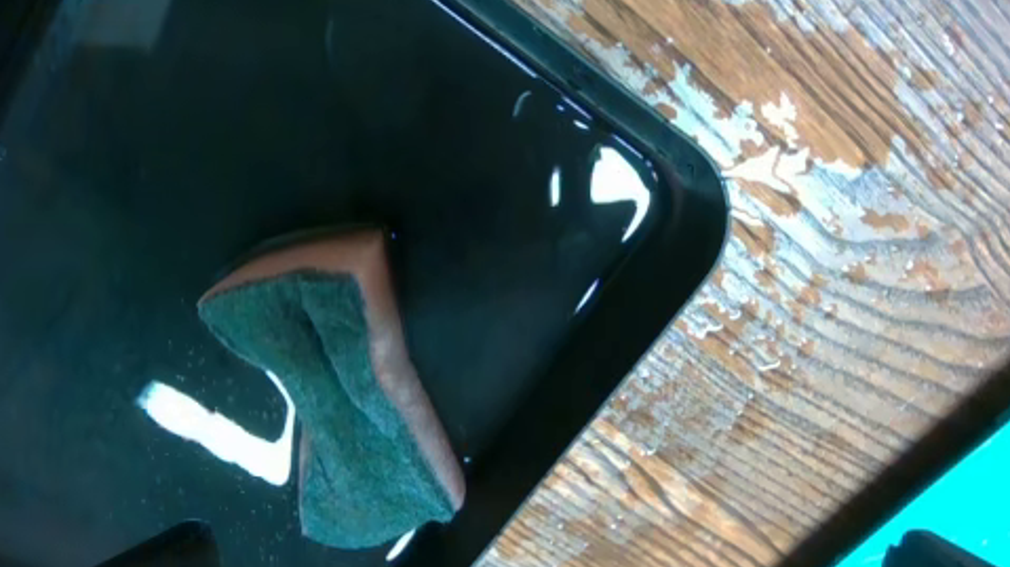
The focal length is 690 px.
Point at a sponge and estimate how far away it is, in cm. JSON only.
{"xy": [296, 313], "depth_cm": 18.1}
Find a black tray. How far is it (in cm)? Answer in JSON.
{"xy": [127, 138], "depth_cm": 19.0}
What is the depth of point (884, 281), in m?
0.234
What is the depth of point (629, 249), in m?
0.215
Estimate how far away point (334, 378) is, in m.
0.190
